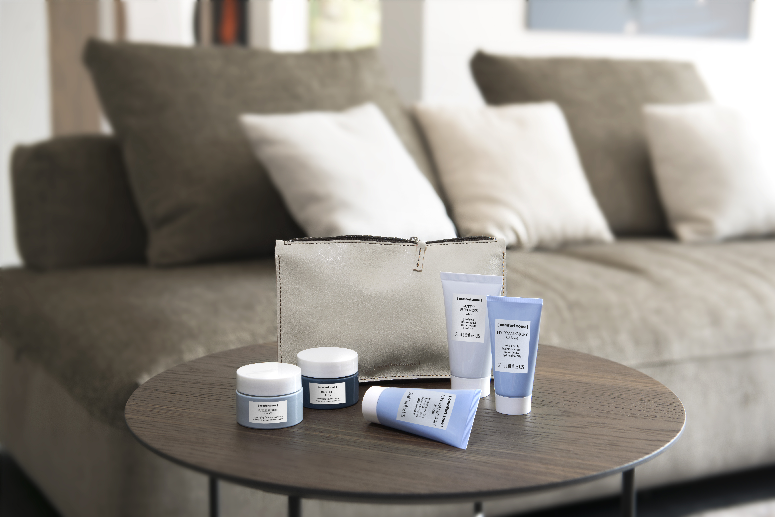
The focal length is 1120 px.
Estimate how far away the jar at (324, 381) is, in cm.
97.6
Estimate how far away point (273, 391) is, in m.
0.903
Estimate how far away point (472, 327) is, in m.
0.982
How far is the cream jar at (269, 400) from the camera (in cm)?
92.3
